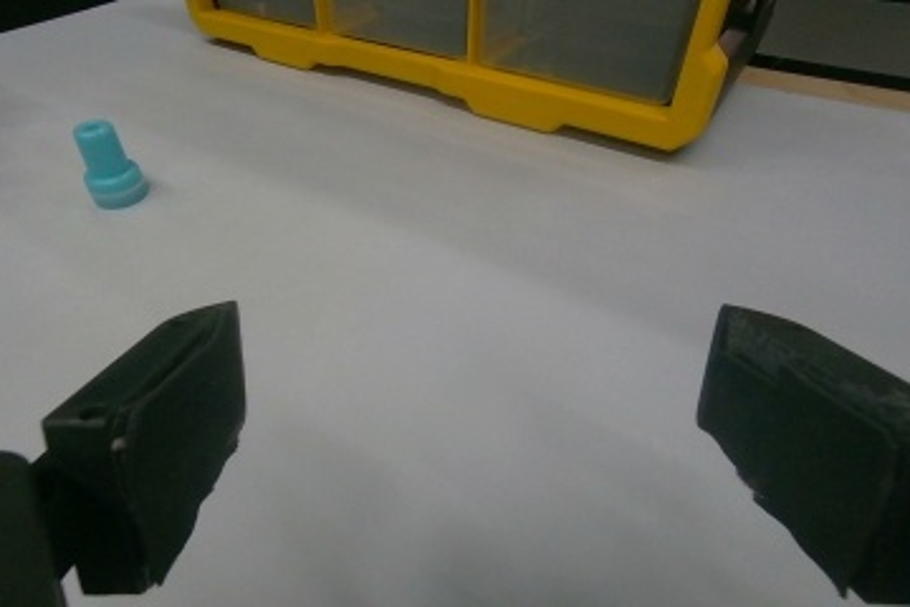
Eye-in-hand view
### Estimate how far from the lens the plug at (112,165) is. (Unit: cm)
26.1 cm

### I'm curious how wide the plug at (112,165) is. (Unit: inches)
0.9 in

